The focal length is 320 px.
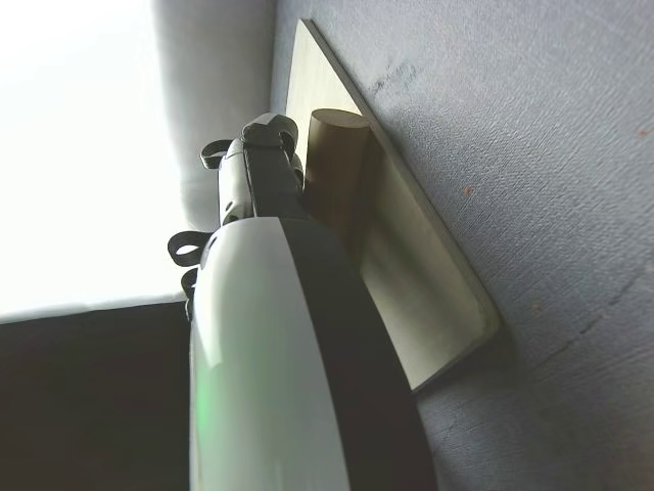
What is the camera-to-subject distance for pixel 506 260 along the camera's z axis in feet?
0.32

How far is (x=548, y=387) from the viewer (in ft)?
0.29

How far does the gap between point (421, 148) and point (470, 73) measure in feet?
0.10

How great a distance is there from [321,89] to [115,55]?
22.4 cm

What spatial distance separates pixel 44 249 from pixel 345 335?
1.730 feet

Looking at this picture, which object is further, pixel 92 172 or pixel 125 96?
pixel 92 172

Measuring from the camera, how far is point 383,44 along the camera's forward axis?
138mm

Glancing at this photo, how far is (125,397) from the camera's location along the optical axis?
0.53 m

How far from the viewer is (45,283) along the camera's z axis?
457mm

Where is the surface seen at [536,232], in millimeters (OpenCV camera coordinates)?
(53, -11, 86)

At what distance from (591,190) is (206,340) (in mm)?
91

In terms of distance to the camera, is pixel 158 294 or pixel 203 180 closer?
pixel 203 180

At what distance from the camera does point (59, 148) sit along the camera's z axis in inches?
12.75

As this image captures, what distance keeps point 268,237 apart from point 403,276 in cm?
7.8

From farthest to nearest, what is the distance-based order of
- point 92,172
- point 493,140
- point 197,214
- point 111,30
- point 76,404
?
point 76,404 > point 197,214 > point 92,172 > point 111,30 > point 493,140

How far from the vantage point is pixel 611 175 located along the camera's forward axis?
68 mm

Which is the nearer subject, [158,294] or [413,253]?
[413,253]

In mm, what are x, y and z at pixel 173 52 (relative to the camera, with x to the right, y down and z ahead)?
(-151, -199, 283)

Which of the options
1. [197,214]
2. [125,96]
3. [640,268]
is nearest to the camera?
[640,268]

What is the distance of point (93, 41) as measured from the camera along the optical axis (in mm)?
264

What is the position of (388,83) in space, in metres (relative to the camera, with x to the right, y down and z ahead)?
(0.021, -0.082, 0.138)

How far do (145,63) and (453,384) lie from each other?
1.186 ft

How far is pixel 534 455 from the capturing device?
9.5cm
